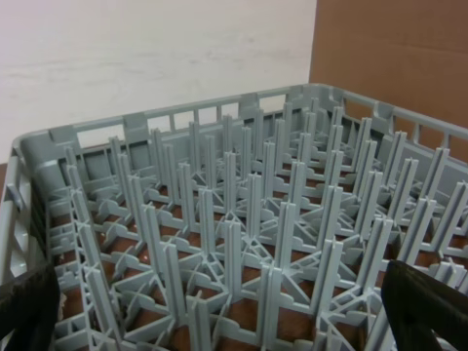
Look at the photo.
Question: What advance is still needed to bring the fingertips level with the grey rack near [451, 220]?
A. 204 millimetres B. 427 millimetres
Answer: A. 204 millimetres

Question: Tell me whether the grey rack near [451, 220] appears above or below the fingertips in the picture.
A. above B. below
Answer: A. above

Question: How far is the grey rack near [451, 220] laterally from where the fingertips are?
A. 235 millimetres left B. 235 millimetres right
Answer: B. 235 millimetres right

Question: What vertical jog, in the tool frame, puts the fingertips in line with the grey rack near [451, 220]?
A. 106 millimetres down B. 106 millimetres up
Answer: A. 106 millimetres down

